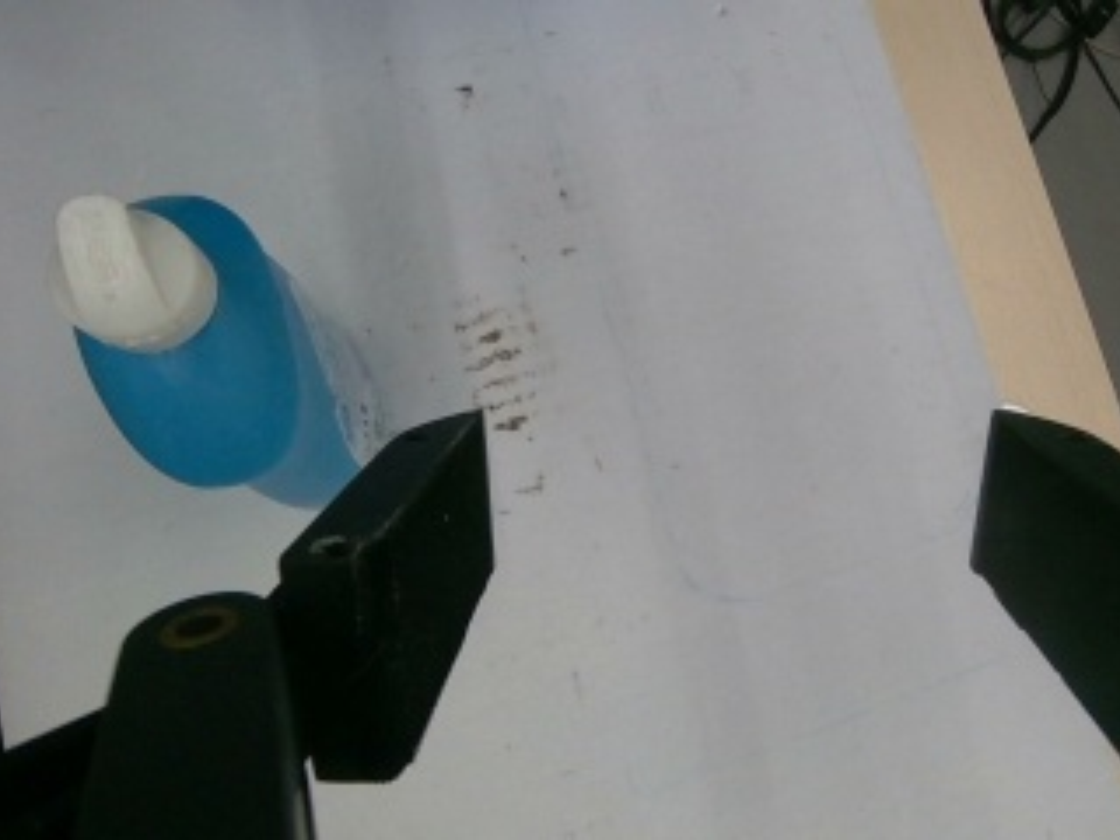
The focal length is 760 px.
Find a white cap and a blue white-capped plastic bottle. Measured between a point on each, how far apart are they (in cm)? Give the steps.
White cap: pixel (131, 278), depth ≈ 17.6 cm
Blue white-capped plastic bottle: pixel (236, 386), depth ≈ 20.5 cm
Difference in the image plane ≈ 2.5 cm
Depth difference = 20.5 − 17.6 = 2.9 cm
Total distance = √(difference in the image plane² + depth difference²) = √(2.5² + 2.9²) = 3.8 cm
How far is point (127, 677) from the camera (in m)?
0.060
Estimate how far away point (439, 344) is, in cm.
37.9
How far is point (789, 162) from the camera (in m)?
0.430
